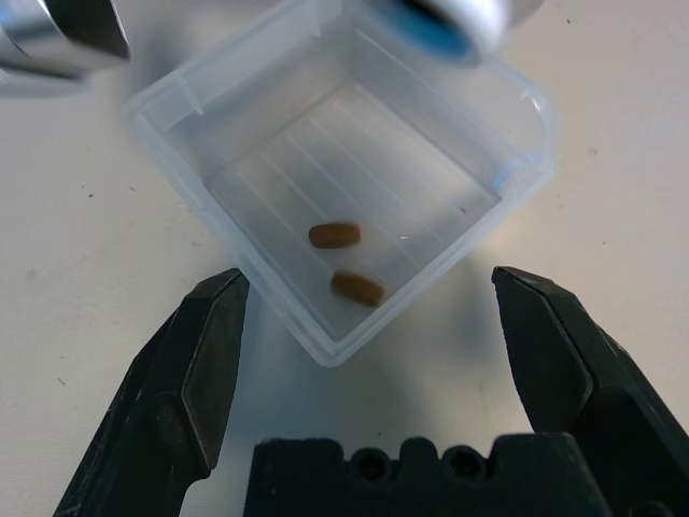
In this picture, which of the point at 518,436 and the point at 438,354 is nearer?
the point at 518,436

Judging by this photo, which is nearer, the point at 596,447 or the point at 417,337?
the point at 596,447

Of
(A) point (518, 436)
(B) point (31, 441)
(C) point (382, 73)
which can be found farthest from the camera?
(C) point (382, 73)

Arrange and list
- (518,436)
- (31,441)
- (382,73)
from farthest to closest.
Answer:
1. (382,73)
2. (31,441)
3. (518,436)

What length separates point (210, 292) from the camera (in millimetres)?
103

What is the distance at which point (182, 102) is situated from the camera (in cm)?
15.6

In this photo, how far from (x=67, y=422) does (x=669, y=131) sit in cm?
23.6

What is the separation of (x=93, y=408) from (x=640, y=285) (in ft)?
0.589

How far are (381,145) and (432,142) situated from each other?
0.020 metres

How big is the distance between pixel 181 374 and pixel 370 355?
0.068m

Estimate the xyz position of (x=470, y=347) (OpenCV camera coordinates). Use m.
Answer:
(0.041, 0.028, 0.133)

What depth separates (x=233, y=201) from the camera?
0.161 metres

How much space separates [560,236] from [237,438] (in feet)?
0.411

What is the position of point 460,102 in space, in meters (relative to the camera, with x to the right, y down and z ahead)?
(0.049, -0.062, 0.171)

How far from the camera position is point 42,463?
126 millimetres

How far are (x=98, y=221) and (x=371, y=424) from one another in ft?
0.413

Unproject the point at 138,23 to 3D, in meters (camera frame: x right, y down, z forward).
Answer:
(-0.100, -0.117, 0.211)

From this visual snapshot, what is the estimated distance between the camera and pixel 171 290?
0.147 m

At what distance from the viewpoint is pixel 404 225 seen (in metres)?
0.151

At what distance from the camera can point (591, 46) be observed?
0.183m

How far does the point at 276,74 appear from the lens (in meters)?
0.174

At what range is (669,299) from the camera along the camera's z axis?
5.29 inches

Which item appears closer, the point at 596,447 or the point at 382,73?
the point at 596,447
